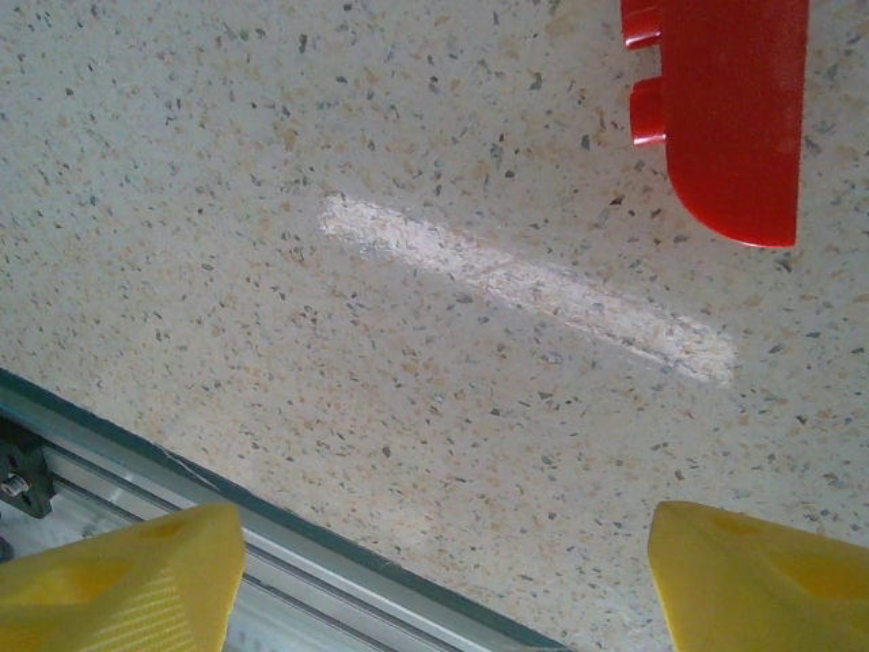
What left-right and up-down translation of the end effector aligns it with the red lego at x=727, y=109, leaving depth alone? Reply in plain English. Go 0.044 metres to the right and 0.067 metres up.
For alignment with the metal rail at x=163, y=476, what lateral step should the arm take? Reply in plain English. 0.139 metres to the left, roughly.
Distance from the jaw tips to the red lego at x=727, y=109 along the approach axis? Reply in plain English. Around 0.021 metres to go.
Question for the scene: gripper goes 0.1 metres ahead in its facing direction — is the metal rail at x=163, y=476 still beyond it? Yes or no? Yes
